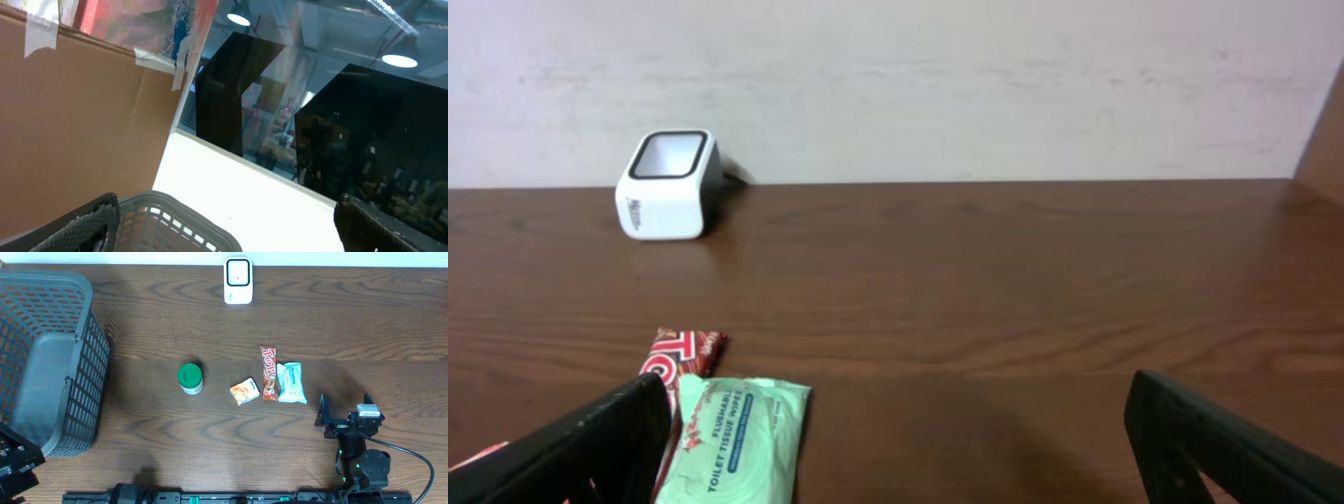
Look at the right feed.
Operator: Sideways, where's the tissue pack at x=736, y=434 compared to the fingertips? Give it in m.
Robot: 0.083 metres left
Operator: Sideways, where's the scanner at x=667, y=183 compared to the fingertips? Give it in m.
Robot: 0.228 metres left
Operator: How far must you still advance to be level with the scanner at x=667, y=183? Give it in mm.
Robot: 370 millimetres
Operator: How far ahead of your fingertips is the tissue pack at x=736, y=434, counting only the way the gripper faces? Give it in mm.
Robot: 105 millimetres
